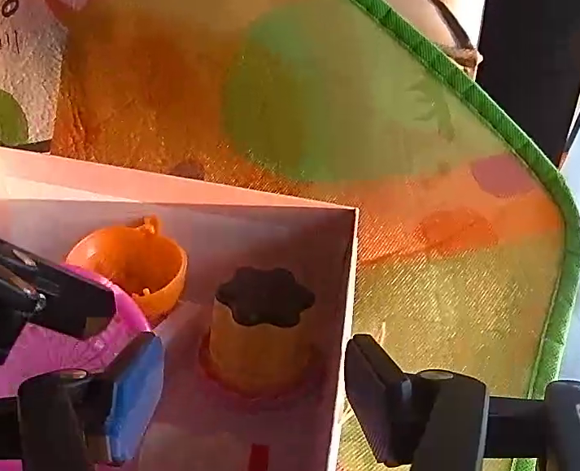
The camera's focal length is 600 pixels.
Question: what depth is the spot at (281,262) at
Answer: About 281 mm

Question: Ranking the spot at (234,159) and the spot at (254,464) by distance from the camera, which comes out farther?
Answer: The spot at (234,159)

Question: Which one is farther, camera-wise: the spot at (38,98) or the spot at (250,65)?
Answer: The spot at (38,98)

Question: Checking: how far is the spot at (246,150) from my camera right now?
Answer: About 361 mm

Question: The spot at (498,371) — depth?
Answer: About 273 mm

